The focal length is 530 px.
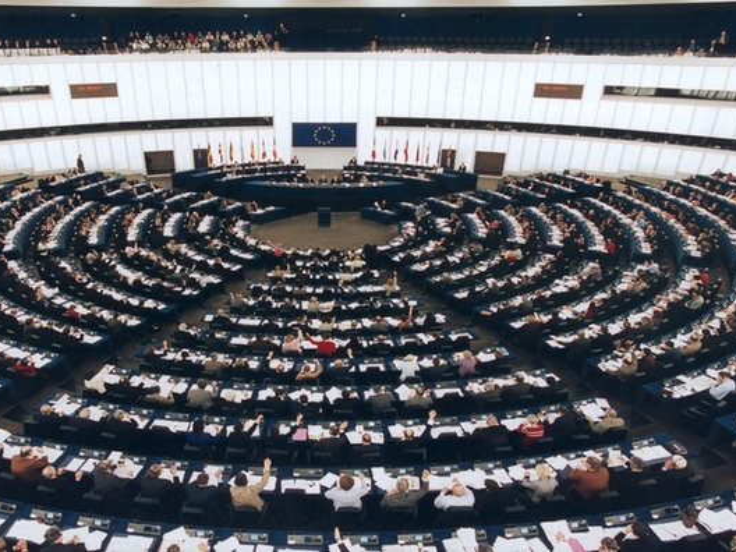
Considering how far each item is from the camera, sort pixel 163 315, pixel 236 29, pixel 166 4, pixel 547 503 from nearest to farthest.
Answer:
pixel 547 503, pixel 163 315, pixel 166 4, pixel 236 29

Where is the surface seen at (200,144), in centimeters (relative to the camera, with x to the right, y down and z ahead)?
(-1214, -951, 3747)

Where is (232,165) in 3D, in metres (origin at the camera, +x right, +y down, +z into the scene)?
(-8.94, -7.27, 34.25)

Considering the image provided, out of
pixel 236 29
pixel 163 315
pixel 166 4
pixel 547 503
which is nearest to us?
pixel 547 503

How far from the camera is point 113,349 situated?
15.3 metres

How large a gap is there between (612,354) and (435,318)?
4660 millimetres

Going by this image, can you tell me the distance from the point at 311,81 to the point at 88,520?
112 ft

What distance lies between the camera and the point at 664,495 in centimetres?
1038

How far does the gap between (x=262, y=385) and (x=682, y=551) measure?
8.26m

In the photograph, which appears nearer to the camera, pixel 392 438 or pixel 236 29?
pixel 392 438

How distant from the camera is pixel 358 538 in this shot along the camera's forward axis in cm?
815

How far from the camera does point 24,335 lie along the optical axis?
45.2 feet

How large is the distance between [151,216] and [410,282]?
1315cm

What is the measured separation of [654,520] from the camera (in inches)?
351

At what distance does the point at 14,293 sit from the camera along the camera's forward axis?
16315mm

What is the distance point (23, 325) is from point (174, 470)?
814cm

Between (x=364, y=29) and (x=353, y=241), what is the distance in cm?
2012

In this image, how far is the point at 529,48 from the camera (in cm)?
3823

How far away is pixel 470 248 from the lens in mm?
22247

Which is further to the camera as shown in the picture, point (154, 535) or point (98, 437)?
point (98, 437)

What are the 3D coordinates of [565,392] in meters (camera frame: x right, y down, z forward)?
(4.51, 2.69, 12.79)

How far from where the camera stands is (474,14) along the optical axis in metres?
37.0

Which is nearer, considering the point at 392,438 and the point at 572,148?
the point at 392,438
